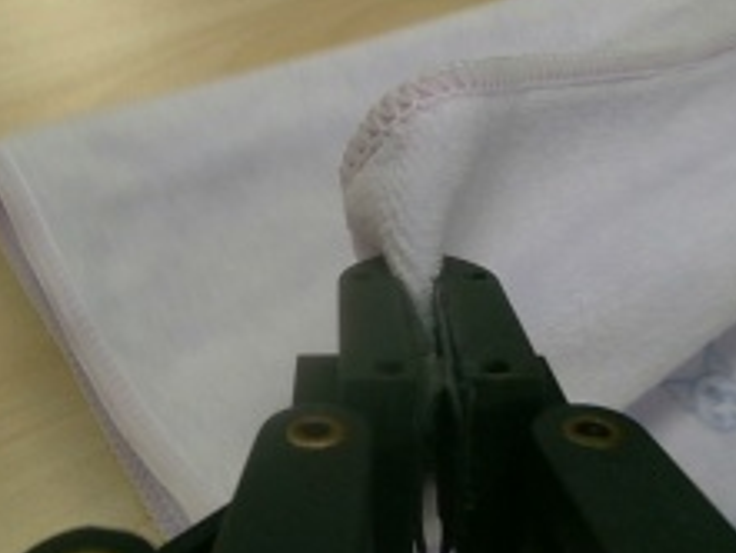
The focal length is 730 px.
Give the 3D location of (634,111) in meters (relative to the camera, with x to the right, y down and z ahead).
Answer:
(0.063, -0.039, 0.173)

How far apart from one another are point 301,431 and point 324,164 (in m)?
0.16

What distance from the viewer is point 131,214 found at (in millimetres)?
188

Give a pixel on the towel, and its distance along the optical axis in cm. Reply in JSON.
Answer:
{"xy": [394, 188], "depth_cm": 12.1}

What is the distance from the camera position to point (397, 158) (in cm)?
12.3

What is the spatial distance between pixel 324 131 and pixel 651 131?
0.10 m

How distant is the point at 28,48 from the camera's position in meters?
0.23

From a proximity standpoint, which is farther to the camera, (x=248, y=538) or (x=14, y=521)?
(x=14, y=521)

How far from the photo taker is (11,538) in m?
0.15

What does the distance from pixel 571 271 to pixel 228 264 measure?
0.09 m

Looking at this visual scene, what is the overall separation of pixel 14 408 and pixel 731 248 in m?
0.18

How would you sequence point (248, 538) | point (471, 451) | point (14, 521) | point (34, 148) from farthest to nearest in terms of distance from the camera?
1. point (34, 148)
2. point (14, 521)
3. point (471, 451)
4. point (248, 538)

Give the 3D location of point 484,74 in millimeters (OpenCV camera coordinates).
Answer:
(22, -38, 138)

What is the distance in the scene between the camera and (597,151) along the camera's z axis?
171 mm

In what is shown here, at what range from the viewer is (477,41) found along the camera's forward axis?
27.9 cm

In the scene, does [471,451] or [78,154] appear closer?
[471,451]

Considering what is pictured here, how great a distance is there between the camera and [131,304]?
182mm

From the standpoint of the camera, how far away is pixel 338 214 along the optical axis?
0.709ft
